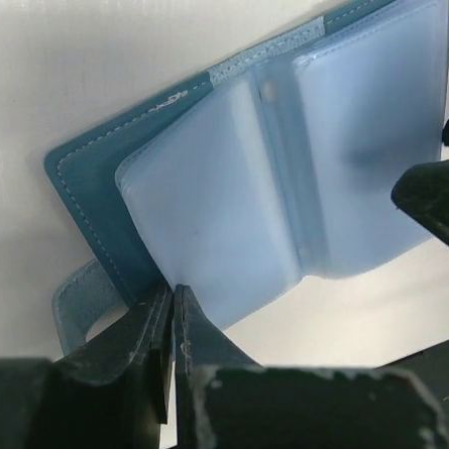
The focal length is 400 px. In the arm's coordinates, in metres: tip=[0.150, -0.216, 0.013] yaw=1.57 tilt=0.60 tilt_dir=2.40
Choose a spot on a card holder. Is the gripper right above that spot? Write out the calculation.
Card holder: at (262, 191)
Where the gripper would land: (167, 282)
Gap right in the image ≈ 0.036 m
Gap up in the image ≈ 0.034 m
Image right, in the arm's axes = (cos(yaw), sin(yaw)) = (cos(1.57), sin(1.57)) = (0.001, 1.000)
Image up, in the arm's axes = (-sin(yaw), cos(yaw)) = (-1.000, 0.001)
Move = gap right × image right + gap up × image up = 0.036 × (0.001, 1.000) + 0.034 × (-1.000, 0.001) = (-0.034, 0.036) m
Target = tip + move = (0.150, -0.216) + (-0.034, 0.036) = (0.116, -0.180) m
Distance to move = √((-0.034)² + 0.036²) = 0.050 m
Lined up (within 0.02 m)? 0.050 ≥ 0.02, so no
